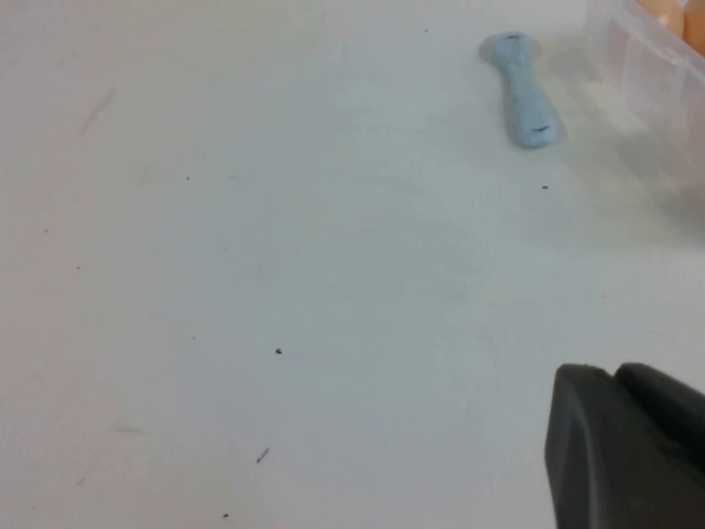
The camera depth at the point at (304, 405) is 11 in.
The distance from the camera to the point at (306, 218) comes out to 15 in.
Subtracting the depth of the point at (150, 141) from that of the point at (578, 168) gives -3 in.
